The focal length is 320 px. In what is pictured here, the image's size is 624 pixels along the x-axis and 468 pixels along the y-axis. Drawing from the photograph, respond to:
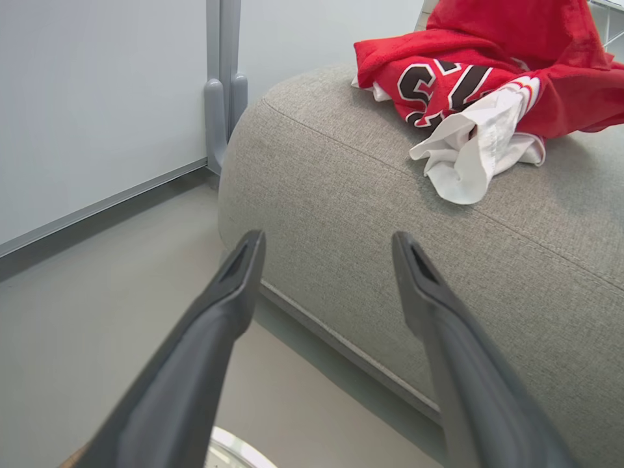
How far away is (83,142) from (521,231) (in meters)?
0.545

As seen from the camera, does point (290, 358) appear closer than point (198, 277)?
Yes

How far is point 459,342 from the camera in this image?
67 millimetres

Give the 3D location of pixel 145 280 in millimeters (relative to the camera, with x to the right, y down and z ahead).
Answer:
(-265, 75, 516)

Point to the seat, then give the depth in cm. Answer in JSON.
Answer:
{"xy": [489, 273], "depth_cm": 25.1}

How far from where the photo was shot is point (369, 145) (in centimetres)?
29.0

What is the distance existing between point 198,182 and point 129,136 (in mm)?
229

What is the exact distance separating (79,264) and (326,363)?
16.64 inches

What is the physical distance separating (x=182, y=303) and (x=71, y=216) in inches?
8.54

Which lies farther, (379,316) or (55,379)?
(55,379)

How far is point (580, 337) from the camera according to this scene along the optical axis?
0.761ft

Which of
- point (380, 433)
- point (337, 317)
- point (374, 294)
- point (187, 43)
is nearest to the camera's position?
point (374, 294)

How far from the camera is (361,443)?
411mm

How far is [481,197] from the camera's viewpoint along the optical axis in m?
0.240

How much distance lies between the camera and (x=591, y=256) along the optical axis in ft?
0.763

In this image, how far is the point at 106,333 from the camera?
444 mm

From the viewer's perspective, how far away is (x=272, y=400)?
0.427 metres

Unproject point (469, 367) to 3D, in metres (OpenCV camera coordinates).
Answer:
(0.031, 0.026, 0.062)
